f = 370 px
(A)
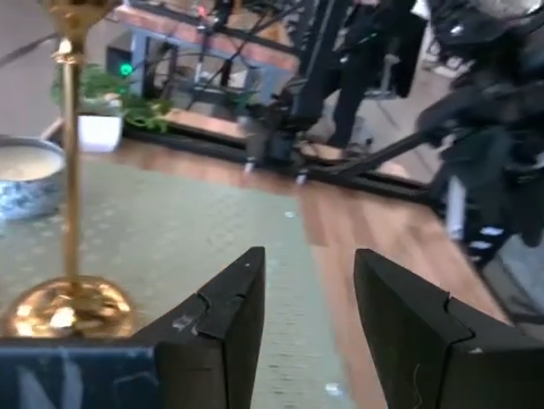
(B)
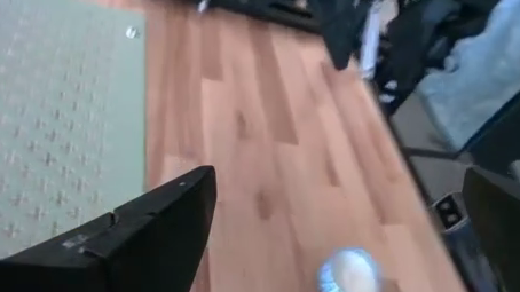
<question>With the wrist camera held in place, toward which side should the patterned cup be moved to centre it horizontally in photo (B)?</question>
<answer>Left.</answer>
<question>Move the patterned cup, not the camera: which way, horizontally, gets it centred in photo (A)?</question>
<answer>Right.</answer>
